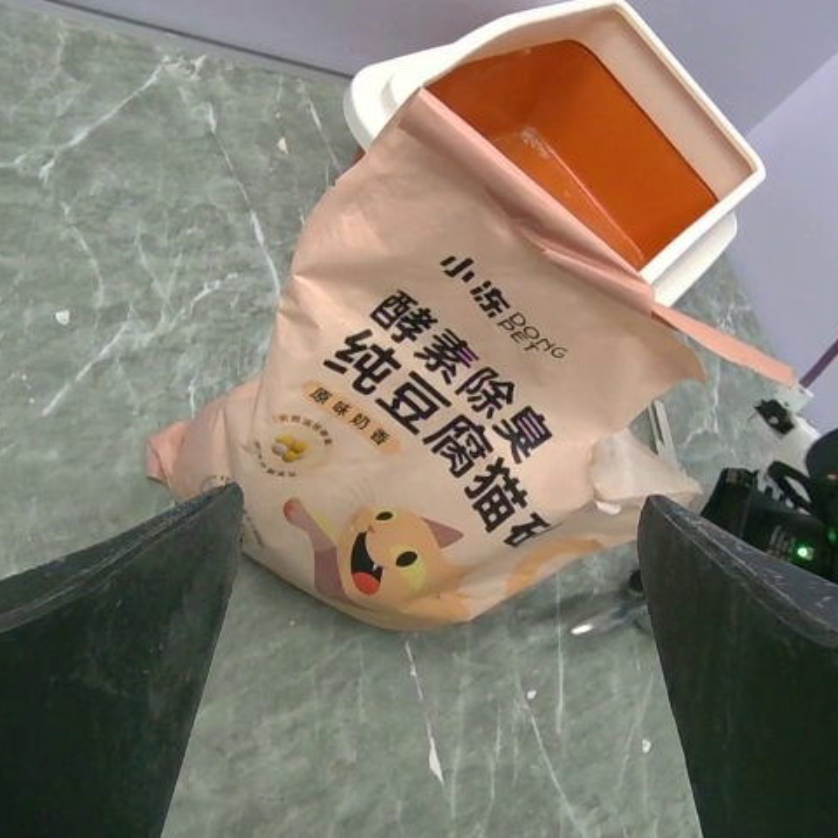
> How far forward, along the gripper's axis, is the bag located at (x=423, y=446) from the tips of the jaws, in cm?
12.2 cm
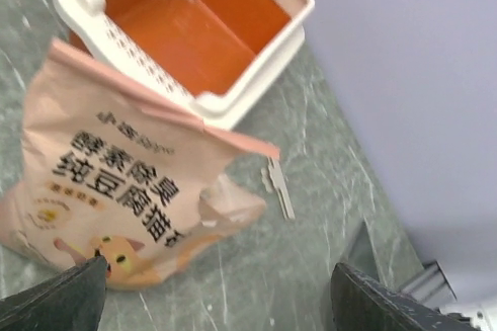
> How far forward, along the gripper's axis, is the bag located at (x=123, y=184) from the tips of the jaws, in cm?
17.3 cm
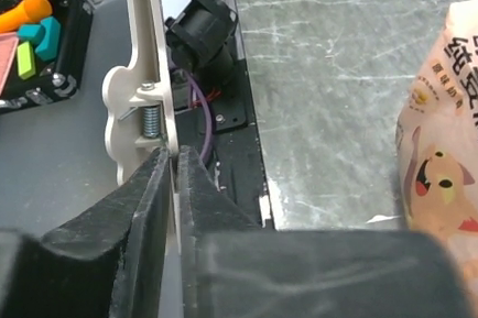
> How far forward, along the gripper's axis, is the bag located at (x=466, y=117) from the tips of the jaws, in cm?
13.0 cm
